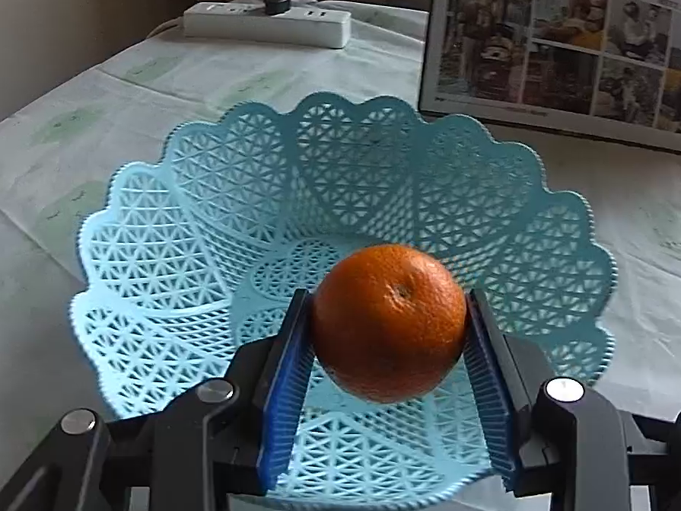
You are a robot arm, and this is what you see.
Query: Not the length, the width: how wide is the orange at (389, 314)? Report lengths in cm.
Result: 3.6
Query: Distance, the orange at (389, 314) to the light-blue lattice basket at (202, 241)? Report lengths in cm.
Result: 14.7
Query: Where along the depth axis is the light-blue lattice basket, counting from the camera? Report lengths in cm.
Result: 21.6
